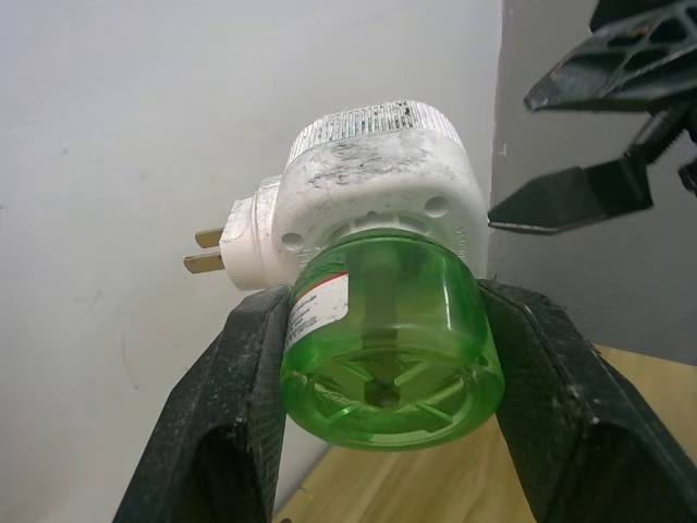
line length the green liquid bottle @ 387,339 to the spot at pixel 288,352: 1.8 centimetres
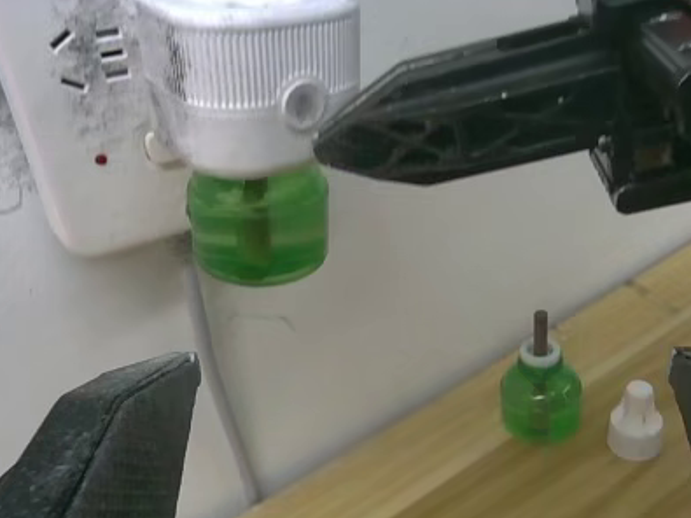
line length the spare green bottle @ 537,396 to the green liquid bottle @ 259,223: 22.1 centimetres
